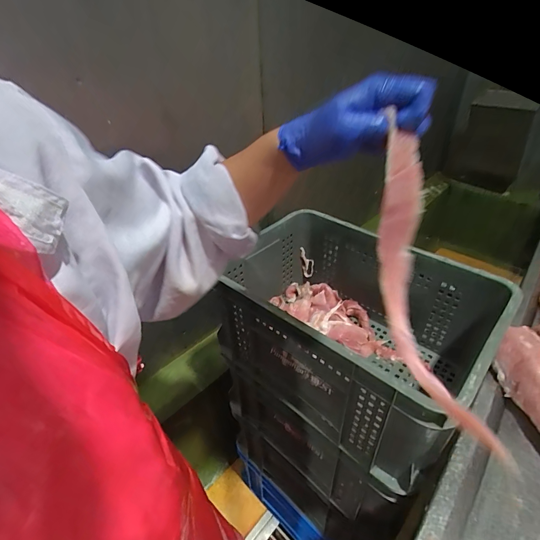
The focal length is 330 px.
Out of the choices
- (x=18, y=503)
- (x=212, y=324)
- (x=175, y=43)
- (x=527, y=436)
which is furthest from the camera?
(x=212, y=324)

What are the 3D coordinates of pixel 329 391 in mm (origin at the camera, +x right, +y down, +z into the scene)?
(106, 218, 591)

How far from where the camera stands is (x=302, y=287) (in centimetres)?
96.6

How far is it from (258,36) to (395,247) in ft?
2.249

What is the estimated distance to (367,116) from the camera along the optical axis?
0.275 metres

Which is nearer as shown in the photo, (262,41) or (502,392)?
(502,392)

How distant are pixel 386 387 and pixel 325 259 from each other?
1.595ft

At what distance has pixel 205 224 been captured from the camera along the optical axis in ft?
1.249

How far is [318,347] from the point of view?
526 millimetres

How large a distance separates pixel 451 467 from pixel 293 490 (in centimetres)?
54.9

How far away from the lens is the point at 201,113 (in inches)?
32.87

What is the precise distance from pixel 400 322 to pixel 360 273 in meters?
0.543

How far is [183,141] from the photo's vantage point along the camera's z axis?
0.869 metres

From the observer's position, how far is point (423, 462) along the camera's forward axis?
549mm

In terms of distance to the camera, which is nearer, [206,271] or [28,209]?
[28,209]

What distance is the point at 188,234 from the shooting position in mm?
387

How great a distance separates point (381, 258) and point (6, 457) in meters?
0.301

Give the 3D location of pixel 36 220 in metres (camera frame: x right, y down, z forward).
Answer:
(-0.134, -0.028, 0.188)

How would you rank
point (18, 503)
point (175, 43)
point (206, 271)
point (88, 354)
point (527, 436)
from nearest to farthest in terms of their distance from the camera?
1. point (18, 503)
2. point (88, 354)
3. point (206, 271)
4. point (527, 436)
5. point (175, 43)

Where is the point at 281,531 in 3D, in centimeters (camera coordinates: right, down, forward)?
(3.9, 90.2, 113.1)

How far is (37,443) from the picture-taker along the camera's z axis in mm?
179

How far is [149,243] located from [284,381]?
1.456 feet

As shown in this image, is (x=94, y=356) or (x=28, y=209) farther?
(x=94, y=356)
